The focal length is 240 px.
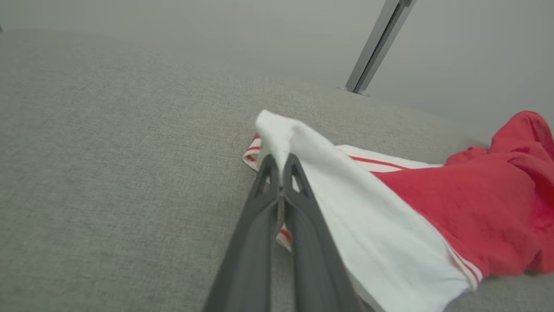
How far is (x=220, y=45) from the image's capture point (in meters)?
0.611

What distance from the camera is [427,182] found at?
0.587 ft

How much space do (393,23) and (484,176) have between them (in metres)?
0.517

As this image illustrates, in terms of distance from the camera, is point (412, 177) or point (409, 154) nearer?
point (412, 177)

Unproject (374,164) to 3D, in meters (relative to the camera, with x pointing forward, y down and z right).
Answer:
(0.212, 0.007, 0.088)

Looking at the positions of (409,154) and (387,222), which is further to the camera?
(409,154)

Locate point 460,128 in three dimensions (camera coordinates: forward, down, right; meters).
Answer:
(0.358, -0.043, 0.287)

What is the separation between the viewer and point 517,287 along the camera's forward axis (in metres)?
0.175

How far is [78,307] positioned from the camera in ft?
0.390

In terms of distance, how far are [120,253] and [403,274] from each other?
0.154 meters

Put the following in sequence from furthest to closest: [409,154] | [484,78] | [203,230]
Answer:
[484,78] > [409,154] > [203,230]

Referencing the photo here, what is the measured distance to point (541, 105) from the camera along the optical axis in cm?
64.1

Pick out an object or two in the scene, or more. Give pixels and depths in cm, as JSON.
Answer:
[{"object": "garment", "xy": [488, 207], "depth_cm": 16.8}]

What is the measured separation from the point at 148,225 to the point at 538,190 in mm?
348

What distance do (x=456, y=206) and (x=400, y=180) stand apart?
42 millimetres

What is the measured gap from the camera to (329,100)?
32.8 centimetres

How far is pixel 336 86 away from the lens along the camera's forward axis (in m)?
0.665

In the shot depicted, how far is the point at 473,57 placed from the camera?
0.580 metres
